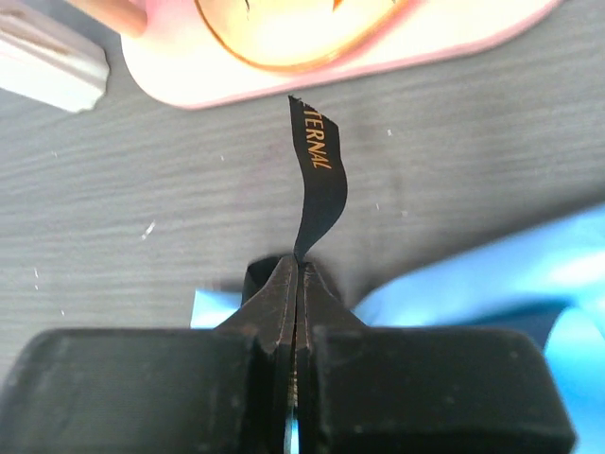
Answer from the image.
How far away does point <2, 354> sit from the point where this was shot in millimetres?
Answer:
Point <2, 354> sits 462 mm from the camera.
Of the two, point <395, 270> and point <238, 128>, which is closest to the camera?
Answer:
Between point <395, 270> and point <238, 128>, the one that comes first in depth is point <395, 270>.
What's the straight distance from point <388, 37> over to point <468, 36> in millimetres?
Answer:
The distance separating point <388, 37> and point <468, 36> is roughly 53 mm.
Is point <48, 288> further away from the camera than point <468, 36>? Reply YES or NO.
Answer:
YES
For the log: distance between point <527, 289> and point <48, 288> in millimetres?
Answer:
distance from point <527, 289> to point <48, 288> is roughly 486 mm
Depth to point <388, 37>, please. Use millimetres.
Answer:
The z-distance from the camera to point <388, 37> is 259 mm.
